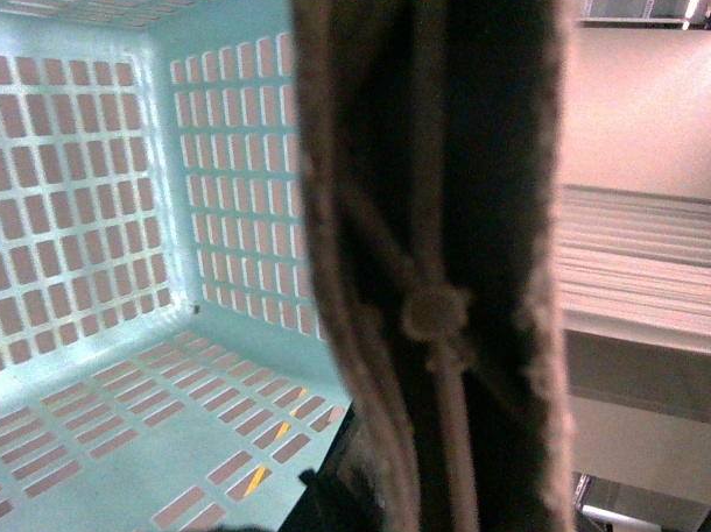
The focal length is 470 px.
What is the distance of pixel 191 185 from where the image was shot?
312mm

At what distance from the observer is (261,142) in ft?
0.881

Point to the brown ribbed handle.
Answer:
(438, 217)

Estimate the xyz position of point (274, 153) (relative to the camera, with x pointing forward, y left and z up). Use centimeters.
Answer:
(26.5, 4.6, 6.4)

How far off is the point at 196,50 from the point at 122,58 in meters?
0.050

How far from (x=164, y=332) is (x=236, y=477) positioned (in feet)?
0.479

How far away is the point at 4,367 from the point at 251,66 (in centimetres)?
22.3

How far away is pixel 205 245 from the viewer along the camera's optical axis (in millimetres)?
323

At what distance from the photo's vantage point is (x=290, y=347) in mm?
300

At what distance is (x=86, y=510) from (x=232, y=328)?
138 mm

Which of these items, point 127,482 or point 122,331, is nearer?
point 127,482

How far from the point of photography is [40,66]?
248 millimetres

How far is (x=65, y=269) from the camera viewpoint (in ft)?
0.923

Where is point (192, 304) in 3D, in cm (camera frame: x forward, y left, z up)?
(34.6, 12.1, -2.9)

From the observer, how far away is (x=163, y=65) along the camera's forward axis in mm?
286

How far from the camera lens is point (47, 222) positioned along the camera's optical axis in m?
0.267
